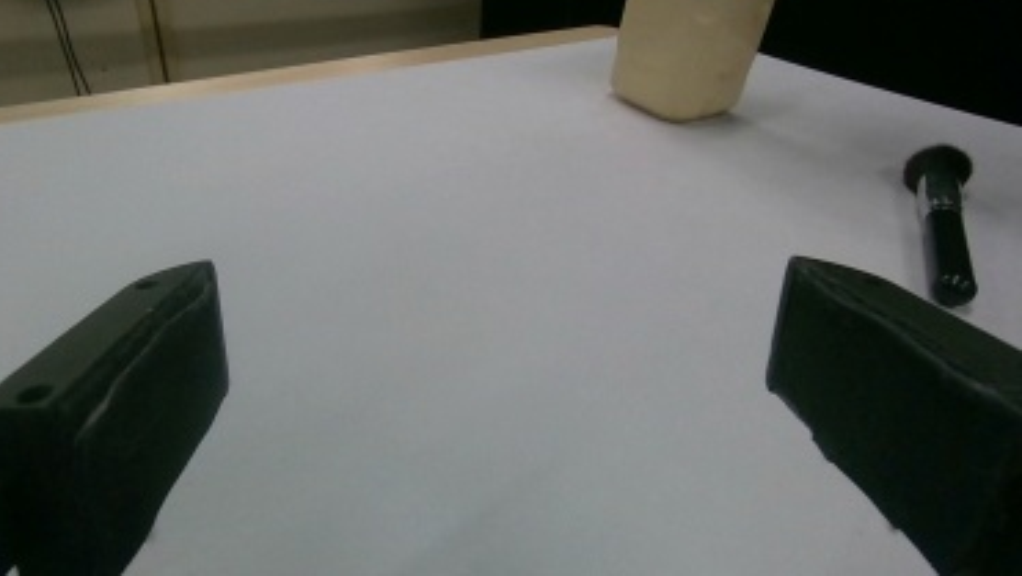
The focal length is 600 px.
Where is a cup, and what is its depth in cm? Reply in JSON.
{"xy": [698, 4], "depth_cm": 39.7}
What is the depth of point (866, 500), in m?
0.188
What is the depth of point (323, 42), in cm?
162.9
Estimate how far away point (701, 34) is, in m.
0.405
